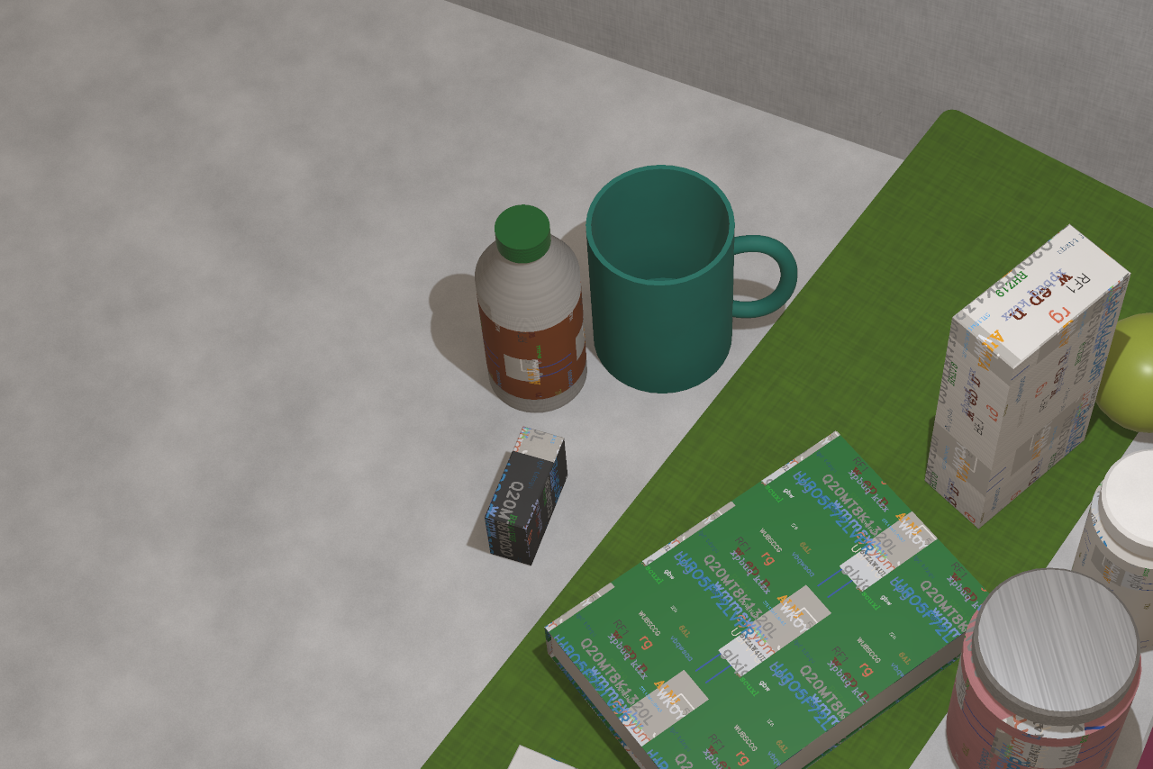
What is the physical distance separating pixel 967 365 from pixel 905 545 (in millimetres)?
120

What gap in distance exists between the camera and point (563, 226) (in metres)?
1.415

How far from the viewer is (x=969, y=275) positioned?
1.382 metres

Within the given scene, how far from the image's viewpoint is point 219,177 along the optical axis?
4.747 ft

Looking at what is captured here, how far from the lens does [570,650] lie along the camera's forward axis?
1.225m

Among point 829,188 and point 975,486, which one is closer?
point 975,486

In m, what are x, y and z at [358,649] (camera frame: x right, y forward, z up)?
(-0.121, 1.268, -0.147)

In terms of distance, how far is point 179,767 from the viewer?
48.63 inches

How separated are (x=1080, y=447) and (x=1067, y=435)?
0.101ft

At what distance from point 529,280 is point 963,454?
10.03 inches

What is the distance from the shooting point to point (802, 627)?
122.6 centimetres

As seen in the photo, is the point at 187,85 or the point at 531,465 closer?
the point at 531,465

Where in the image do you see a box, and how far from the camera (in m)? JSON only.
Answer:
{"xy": [1023, 374], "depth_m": 1.164}

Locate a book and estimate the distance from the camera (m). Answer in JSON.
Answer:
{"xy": [771, 623], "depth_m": 1.228}

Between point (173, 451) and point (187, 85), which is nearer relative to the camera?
point (173, 451)

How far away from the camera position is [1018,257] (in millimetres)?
1387

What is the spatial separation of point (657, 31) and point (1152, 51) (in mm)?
415

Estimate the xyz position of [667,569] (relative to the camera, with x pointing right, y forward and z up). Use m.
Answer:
(0.050, 1.248, -0.101)

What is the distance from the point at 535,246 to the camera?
1.230 m
